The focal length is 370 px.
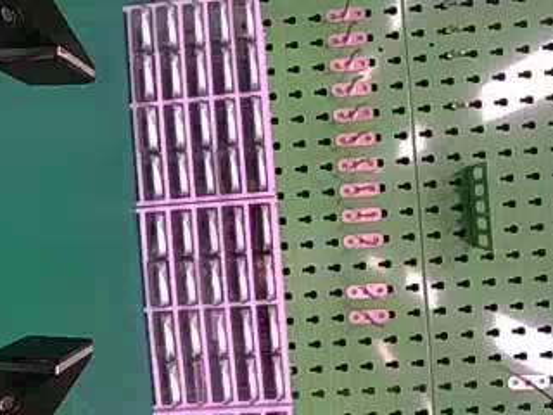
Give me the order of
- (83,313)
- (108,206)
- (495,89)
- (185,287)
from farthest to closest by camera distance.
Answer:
(495,89), (185,287), (108,206), (83,313)

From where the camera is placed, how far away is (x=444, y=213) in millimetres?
732

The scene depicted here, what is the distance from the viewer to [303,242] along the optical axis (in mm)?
746

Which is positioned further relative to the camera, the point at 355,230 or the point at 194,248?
the point at 355,230

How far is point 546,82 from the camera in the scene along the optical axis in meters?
0.73

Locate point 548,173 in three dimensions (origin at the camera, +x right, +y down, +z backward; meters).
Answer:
(0.526, -0.065, -0.725)

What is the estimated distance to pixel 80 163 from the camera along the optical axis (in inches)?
17.91

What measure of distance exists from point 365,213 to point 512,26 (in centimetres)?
46.2

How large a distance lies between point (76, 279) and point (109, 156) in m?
0.19

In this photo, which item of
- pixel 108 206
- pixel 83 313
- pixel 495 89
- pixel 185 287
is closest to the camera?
pixel 83 313

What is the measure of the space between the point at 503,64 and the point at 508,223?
310mm

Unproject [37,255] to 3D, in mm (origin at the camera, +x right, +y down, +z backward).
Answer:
(-241, 48, -368)

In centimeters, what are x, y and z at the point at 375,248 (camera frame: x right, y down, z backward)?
(19.4, 8.0, -73.5)

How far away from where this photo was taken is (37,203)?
0.37 metres

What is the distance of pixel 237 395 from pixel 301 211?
347 millimetres

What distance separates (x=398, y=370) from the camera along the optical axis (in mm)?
731

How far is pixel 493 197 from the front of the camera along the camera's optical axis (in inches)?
26.87

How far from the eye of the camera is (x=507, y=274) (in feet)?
2.38

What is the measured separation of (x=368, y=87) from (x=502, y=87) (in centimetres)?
25.7

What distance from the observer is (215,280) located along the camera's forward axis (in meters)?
0.59

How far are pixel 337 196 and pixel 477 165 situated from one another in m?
0.26

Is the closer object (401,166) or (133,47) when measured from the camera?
(133,47)
